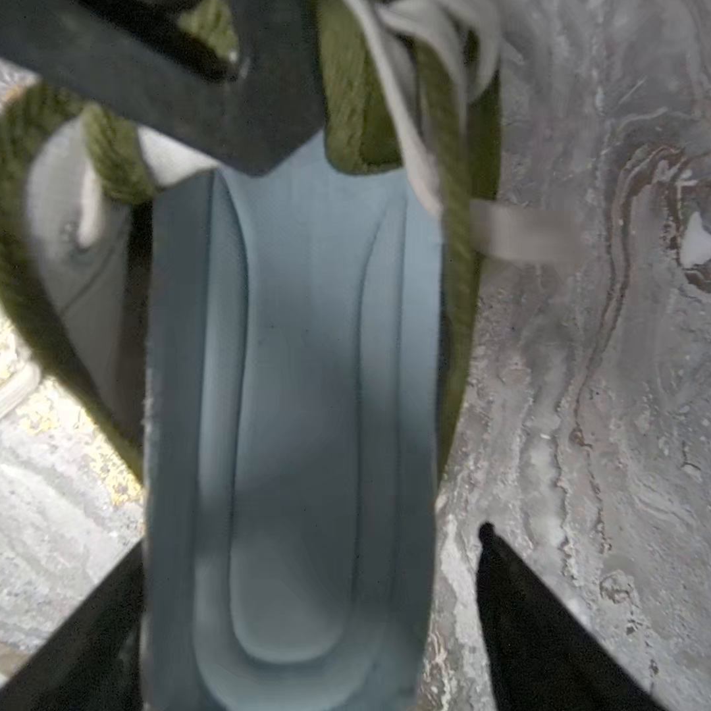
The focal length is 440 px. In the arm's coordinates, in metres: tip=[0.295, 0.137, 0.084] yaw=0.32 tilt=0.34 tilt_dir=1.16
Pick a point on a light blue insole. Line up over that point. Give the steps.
Light blue insole: pixel (345, 276)
Where the gripper would land: (279, 408)
Offset right in the picture ≈ 0.006 m
Offset up in the picture ≈ 0.057 m
Picture right, in the arm's axes = (cos(yaw), sin(yaw)) = (cos(0.32), sin(0.32)) = (0.949, 0.315)
Picture up, in the arm's axes = (-sin(yaw), cos(yaw)) = (-0.315, 0.949)
Move = offset right · picture right + offset up · picture up = 0.006 · (0.949, 0.315) + 0.057 · (-0.315, 0.949) = (-0.012, 0.056) m
Target = tip + move = (0.295, 0.137) + (-0.012, 0.056) = (0.283, 0.193) m
Length of the move = √((-0.012)² + 0.056²) = 0.057 m
Lined up already (within 0.02 m)? 0.057 ≥ 0.02, so no
